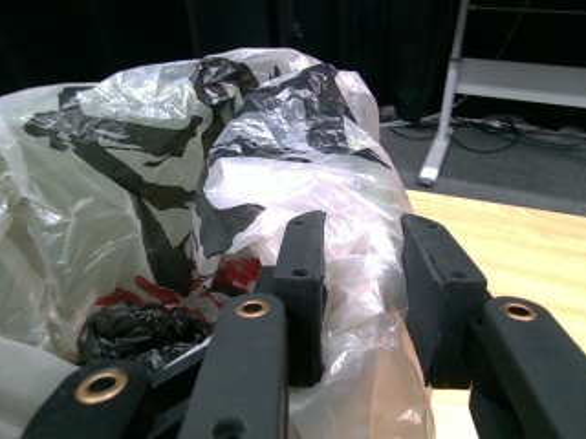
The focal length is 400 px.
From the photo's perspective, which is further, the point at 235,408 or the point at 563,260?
the point at 563,260

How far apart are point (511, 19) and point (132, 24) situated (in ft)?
4.611

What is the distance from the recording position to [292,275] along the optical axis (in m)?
0.074

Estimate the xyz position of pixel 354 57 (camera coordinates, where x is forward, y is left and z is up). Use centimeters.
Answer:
(196.7, -31.0, 81.1)

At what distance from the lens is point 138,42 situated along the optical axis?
1370 millimetres

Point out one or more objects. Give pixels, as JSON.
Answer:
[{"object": "clear bin liner", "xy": [343, 183]}]

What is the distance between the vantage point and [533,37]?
4.885ft

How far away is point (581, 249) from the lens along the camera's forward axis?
0.358 metres

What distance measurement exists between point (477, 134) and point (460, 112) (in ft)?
0.502

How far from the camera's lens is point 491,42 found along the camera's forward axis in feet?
5.190

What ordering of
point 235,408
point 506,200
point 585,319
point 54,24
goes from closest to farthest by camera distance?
point 235,408 < point 585,319 < point 54,24 < point 506,200

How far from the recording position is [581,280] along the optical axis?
1.084ft

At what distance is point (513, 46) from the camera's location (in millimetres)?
1546

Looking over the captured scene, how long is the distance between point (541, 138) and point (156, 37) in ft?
5.384

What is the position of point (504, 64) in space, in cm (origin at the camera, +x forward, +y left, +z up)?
(149.9, -83.7, 61.3)

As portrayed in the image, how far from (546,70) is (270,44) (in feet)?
3.463

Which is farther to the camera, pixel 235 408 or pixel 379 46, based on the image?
pixel 379 46

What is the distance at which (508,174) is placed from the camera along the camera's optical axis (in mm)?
1533
